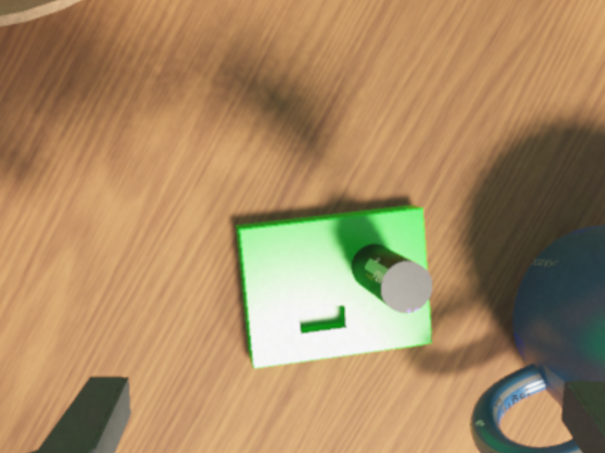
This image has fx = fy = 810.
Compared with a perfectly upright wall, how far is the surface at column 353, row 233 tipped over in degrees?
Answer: 90
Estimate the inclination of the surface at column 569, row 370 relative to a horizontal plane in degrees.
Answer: 87
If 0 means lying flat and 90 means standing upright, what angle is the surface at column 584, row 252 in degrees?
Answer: 84
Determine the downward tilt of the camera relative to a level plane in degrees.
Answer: 77
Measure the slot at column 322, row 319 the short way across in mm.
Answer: 9
